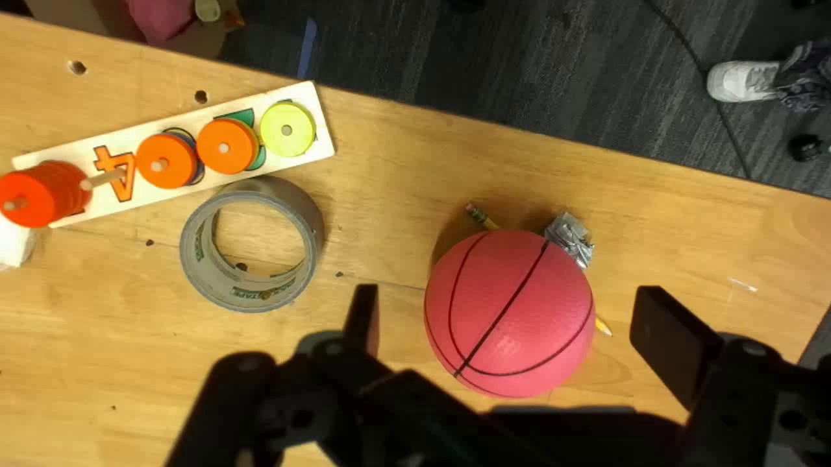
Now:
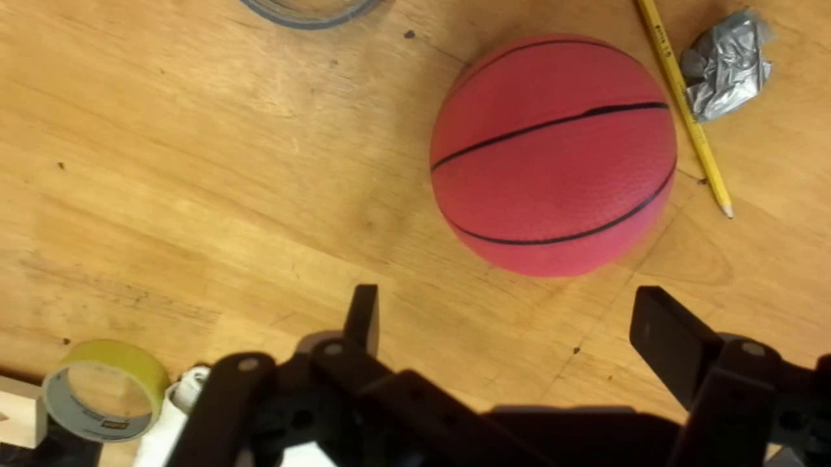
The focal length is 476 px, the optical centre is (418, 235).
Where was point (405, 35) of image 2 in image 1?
[336, 275]
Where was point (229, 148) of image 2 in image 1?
hidden
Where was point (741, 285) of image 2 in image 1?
[639, 378]
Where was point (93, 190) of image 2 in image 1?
[138, 418]
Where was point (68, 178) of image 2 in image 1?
[120, 414]
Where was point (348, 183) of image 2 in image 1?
hidden
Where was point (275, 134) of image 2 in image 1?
hidden
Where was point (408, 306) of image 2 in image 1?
hidden
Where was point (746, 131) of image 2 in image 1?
[599, 278]
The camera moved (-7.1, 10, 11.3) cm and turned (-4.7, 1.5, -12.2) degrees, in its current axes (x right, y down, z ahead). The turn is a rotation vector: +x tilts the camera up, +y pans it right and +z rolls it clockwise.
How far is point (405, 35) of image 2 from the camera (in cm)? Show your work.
In image 1: (336, 275)
Lens distortion: small
With the camera's turn undone = (336, 275) rotated by (4.7, -1.5, 12.2) degrees = (321, 217)
Parallax in y = 217 − 35 = 182 px
Pixels from centre = 217 − 235 = -18 px
Depth = (focal length × move down − pixels from centre × move ahead) ÷ parallax = (476 × 10 − (-18) × 11.3) ÷ 182 = (4760 − (-203.4)) ÷ 182 = 4963.4 ÷ 182 = 27.3 cm
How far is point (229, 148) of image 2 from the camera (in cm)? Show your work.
In image 1: hidden, so can't triangulate
Estimated depth ≈ 30.0 cm
